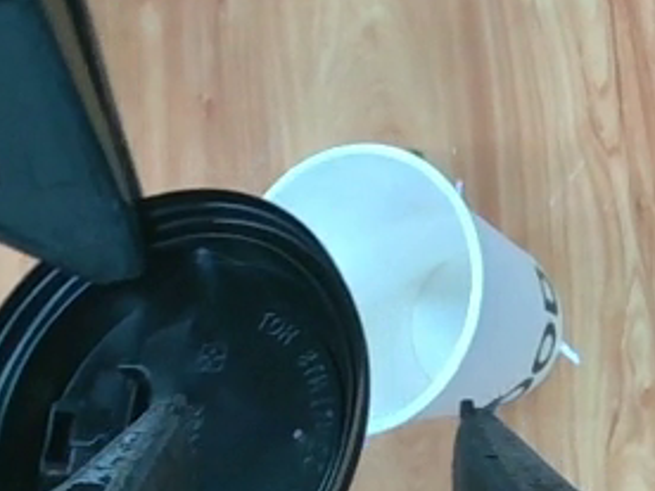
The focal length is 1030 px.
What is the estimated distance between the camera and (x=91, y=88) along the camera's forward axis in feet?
0.613

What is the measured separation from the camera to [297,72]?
47.2 centimetres

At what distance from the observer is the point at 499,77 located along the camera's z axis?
16.44 inches

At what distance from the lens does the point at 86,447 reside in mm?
211

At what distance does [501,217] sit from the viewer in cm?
40.7

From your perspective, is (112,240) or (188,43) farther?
(188,43)

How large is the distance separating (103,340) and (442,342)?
21.3 centimetres

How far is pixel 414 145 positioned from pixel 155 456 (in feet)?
1.075

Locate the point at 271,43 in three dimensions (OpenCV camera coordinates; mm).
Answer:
(-26, -93, 483)

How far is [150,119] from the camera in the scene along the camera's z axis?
514 millimetres

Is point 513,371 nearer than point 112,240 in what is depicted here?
No

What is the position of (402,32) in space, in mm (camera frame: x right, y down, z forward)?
(32, -91, 447)

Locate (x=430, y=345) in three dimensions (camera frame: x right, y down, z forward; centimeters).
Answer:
(4.1, 4.0, 40.7)

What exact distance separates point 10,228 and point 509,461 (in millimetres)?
119

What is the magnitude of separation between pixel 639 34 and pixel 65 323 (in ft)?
0.869

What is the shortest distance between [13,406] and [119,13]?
0.366m

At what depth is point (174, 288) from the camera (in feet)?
0.681

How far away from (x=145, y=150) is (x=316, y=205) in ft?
0.689

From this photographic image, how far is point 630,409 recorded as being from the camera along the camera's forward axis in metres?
0.366

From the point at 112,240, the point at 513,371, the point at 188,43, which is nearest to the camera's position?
the point at 112,240

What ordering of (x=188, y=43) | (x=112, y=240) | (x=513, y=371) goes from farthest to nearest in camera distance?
(x=188, y=43) → (x=513, y=371) → (x=112, y=240)

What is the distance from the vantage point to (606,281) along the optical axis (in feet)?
1.245

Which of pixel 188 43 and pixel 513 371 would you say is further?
pixel 188 43
